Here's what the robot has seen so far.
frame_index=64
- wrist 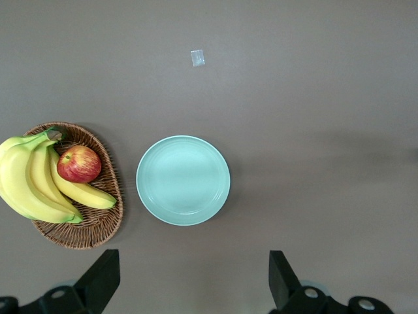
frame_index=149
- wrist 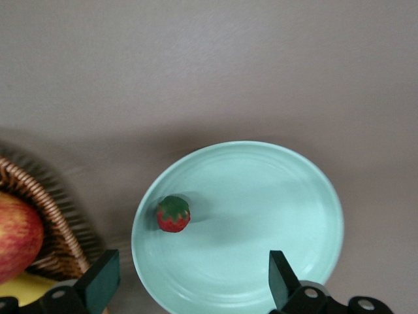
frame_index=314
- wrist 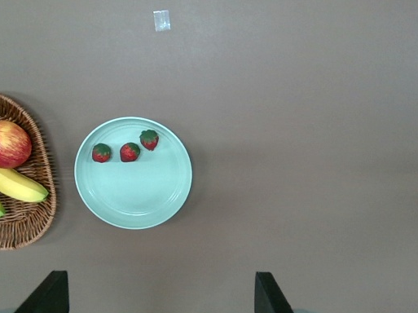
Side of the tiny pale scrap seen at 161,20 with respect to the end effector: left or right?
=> left
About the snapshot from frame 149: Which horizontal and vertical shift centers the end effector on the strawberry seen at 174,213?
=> 22 millimeters to the left, 11 millimeters up
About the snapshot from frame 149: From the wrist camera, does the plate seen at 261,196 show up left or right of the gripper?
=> right
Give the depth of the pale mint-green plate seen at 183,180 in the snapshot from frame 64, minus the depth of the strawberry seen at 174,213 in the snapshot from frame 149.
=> 335 millimeters
